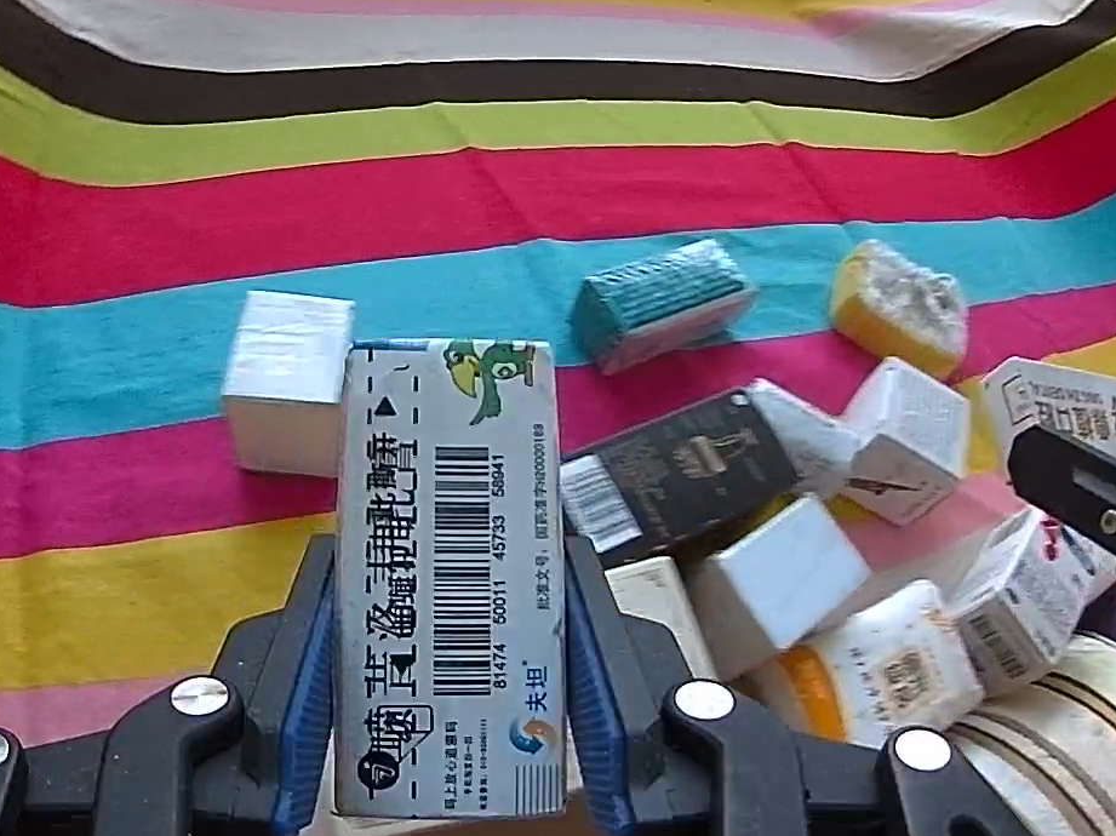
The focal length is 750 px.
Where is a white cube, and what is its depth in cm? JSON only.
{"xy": [287, 350], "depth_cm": 21.5}
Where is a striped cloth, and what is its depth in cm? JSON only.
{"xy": [401, 39], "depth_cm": 41.1}
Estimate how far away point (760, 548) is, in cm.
19.5
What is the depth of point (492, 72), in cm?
39.6
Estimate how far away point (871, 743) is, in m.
0.17
